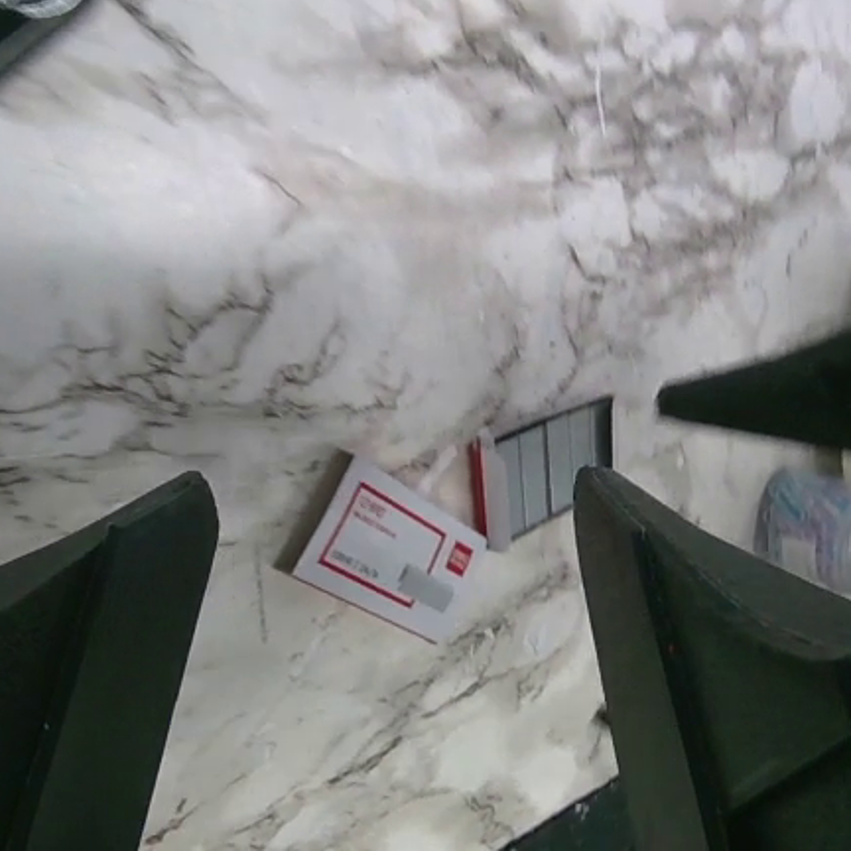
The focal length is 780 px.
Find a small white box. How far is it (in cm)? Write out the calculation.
Position in the image: (394, 556)
Opposite edges: (366, 612), (423, 499)
Apparent size = √((423 − 366)² + (612 − 499)²) = 127 px
Actual size ≈ 4.0 cm
Depth = focal length × actual size / apparent size = 780 × 4.0 / 127 = 24.6 cm
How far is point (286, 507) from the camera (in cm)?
22.6
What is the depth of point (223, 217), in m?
0.201
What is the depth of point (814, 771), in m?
0.060
